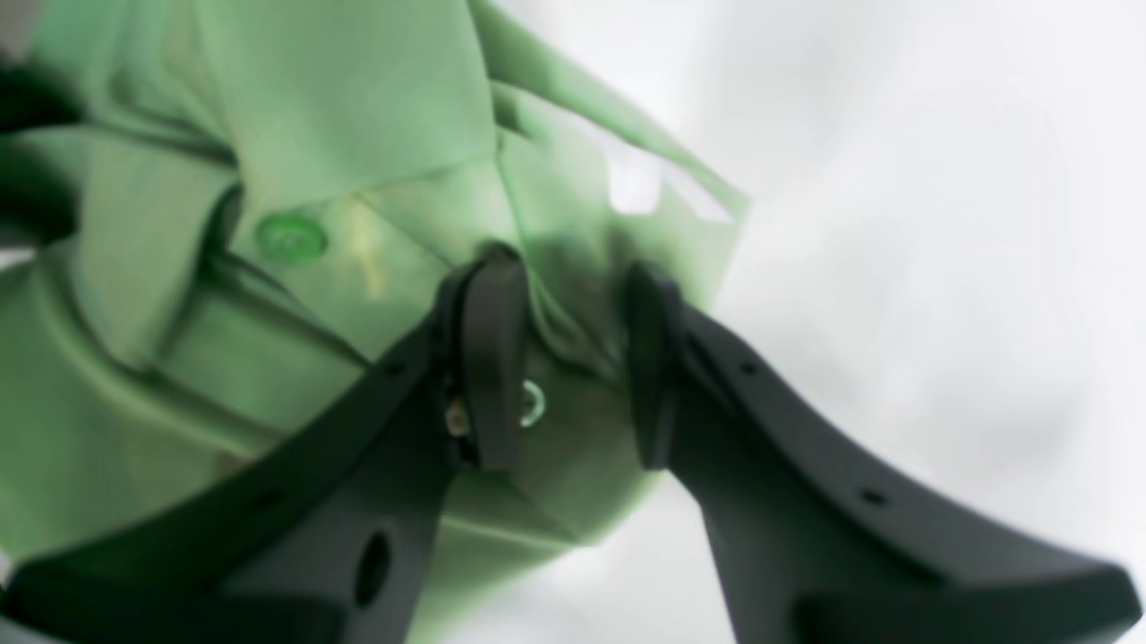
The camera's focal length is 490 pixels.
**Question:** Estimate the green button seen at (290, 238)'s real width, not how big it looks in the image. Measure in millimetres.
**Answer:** 12 millimetres.

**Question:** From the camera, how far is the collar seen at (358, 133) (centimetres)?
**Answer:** 11.4 centimetres.

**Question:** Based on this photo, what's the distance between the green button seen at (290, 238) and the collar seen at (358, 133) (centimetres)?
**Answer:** 3.0 centimetres.

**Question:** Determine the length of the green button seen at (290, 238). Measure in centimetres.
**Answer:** 1.7 centimetres.

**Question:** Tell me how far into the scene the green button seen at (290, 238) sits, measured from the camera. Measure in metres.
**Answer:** 0.117 metres.

